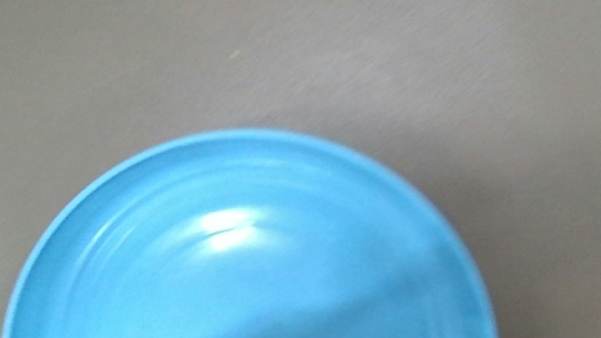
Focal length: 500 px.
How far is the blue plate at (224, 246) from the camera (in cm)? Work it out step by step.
Real size ~ 18.4 cm
Edges: (10, 306), (477, 274)
Size in the image = sqrt((477 - 10)**2 + (306 - 274)**2) = 468 px
Depth = focal length * real size / size in the image = 500 * 18.4 / 468 = 19.7 cm
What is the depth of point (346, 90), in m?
0.215
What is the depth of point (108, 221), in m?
0.203
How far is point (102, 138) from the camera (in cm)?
21.5
